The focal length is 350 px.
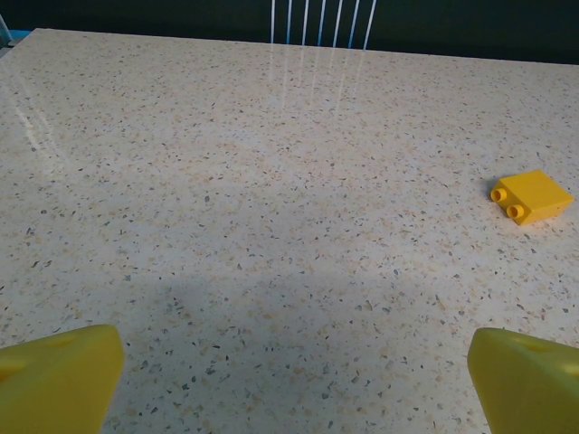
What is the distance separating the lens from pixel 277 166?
0.259m

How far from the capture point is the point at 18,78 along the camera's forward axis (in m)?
0.316

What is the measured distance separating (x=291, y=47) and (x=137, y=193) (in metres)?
0.261

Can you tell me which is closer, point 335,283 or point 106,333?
point 106,333

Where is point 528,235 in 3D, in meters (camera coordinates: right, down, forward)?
(0.158, 0.013, 0.230)

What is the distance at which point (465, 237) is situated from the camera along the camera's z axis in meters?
0.225

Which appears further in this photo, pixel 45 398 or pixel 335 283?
pixel 335 283

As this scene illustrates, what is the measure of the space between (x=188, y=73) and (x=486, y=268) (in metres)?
0.305

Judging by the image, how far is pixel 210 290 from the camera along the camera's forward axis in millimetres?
188

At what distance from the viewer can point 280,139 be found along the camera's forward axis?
0.921ft

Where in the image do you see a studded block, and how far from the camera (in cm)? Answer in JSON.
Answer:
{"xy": [534, 197], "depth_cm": 23.2}

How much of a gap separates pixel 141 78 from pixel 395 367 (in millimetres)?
322

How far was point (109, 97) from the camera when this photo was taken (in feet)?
1.002

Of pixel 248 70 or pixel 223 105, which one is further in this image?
pixel 248 70

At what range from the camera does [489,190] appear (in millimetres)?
257

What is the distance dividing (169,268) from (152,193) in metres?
0.062

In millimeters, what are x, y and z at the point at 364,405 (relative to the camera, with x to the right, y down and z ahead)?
(33, 84, 156)

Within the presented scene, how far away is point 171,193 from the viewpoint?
0.768ft
